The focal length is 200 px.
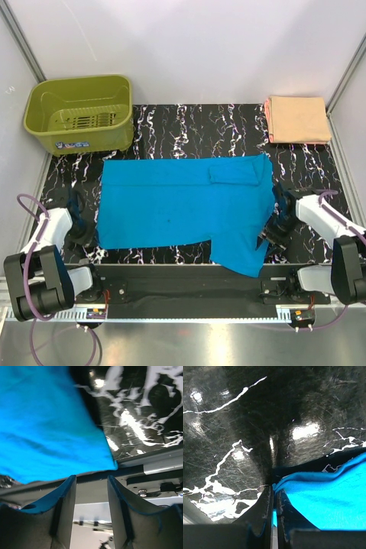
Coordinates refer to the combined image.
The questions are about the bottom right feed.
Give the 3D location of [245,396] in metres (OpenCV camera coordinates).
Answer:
(-0.014, -0.030, 0.101)

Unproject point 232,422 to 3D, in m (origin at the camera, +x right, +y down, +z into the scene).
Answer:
(-0.023, -0.019, 0.110)

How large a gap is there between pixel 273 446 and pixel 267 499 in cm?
3.2

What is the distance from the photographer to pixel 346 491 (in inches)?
5.82

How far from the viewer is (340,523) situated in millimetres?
179

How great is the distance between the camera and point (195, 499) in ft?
0.503

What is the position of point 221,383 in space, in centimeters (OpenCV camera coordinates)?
(-2.5, -3.5, 9.6)

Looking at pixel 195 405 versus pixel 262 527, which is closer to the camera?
pixel 262 527

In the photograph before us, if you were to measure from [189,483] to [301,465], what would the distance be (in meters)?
0.079

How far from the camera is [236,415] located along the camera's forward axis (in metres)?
0.108

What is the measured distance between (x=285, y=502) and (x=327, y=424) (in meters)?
0.050

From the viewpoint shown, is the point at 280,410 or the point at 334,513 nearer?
the point at 280,410

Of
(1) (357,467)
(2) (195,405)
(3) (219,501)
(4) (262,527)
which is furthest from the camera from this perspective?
(3) (219,501)

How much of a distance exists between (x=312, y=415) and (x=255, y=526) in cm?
6.5

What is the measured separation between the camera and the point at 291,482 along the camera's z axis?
139 mm

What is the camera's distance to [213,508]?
16.2 cm

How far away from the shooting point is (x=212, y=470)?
5.28 inches

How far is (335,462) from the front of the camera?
133mm

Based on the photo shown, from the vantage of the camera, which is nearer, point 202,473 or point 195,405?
point 195,405

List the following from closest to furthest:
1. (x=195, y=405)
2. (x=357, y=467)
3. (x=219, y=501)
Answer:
(x=195, y=405)
(x=357, y=467)
(x=219, y=501)

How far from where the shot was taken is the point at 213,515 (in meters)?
0.169

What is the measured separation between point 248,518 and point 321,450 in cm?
6.4

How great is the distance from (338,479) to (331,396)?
0.197ft
